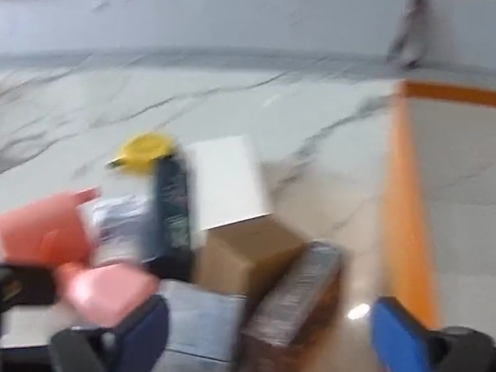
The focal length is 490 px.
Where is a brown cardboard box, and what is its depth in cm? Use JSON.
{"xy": [242, 257], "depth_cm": 28.9}
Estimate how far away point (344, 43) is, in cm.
181.9
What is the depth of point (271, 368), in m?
0.270
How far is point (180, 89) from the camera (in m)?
0.654
